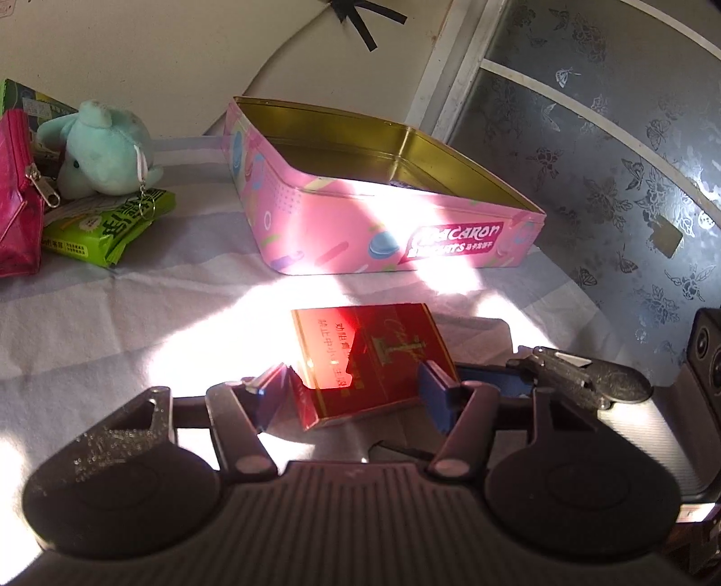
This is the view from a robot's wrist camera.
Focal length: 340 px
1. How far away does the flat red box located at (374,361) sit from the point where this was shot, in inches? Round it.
about 6 in
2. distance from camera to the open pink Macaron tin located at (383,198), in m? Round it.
about 0.21 m
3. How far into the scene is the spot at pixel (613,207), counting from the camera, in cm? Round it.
about 42 cm
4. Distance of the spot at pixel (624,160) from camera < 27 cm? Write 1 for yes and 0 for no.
0
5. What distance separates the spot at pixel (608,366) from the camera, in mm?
about 160 mm
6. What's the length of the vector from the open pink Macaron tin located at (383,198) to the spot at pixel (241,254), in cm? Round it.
about 10 cm
